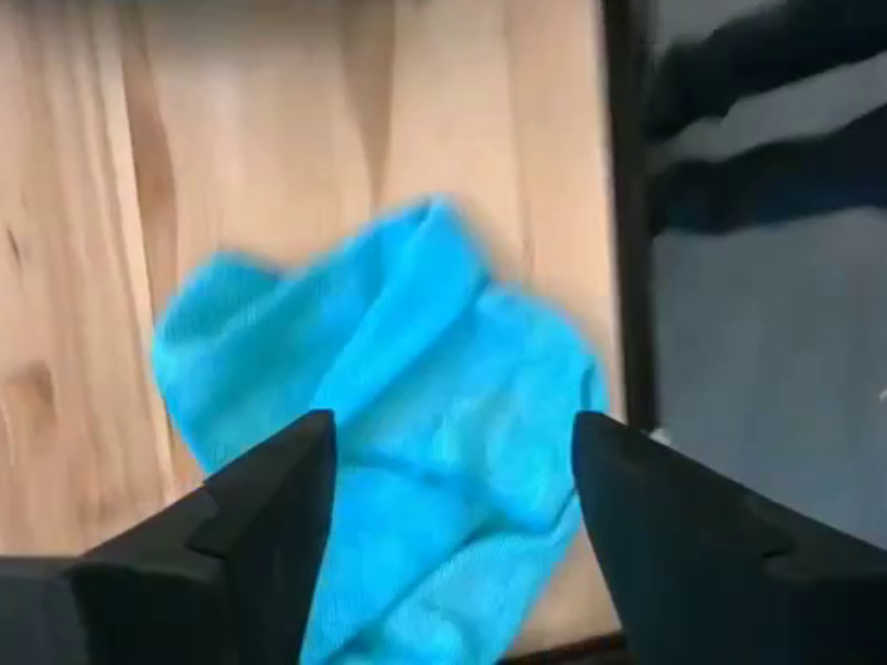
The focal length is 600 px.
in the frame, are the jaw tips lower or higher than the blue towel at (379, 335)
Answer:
lower
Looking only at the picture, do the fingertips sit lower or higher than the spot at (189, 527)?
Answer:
higher
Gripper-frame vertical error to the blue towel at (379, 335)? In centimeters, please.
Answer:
down 4.0 cm
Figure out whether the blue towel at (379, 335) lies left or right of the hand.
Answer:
left
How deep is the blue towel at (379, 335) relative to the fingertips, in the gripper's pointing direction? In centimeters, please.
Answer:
16.9 cm
